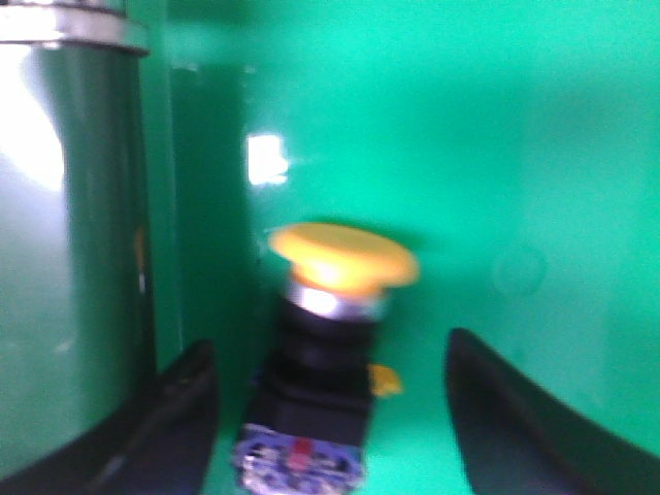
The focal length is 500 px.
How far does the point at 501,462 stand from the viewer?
9.6 cm

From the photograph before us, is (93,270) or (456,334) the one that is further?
(456,334)

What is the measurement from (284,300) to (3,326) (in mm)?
59

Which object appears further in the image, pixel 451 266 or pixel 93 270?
pixel 451 266

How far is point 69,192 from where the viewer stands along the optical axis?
0.085 m

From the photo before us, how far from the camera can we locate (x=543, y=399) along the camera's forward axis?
0.277 feet

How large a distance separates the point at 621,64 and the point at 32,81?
5.11 inches

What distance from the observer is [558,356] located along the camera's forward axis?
141 mm

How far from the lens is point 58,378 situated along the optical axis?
92 millimetres

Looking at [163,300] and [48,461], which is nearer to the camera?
[48,461]

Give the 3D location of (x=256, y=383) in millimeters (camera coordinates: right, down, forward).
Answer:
(-19, 36, 124)

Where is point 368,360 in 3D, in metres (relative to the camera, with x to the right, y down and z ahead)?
(0.009, 0.031, 0.125)

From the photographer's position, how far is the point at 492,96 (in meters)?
0.128

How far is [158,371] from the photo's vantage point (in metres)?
0.111

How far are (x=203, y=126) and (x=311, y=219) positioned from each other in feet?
0.118

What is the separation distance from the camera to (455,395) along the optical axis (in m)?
0.123

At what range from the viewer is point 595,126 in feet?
0.427

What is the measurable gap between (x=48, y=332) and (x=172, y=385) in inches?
0.92

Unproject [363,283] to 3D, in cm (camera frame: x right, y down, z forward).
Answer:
(0.7, 1.1, 11.8)

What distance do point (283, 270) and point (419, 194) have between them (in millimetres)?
41
